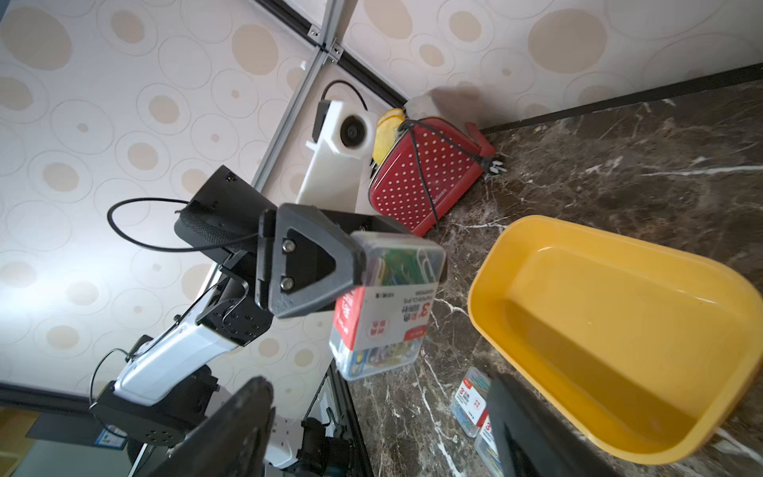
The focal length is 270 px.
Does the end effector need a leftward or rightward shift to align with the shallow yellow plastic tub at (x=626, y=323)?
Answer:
right
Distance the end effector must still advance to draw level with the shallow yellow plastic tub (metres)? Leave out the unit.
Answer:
0.151
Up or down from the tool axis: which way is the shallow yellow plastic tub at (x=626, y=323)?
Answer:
down
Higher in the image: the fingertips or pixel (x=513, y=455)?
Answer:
the fingertips
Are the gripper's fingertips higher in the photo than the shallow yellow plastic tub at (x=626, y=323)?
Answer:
no
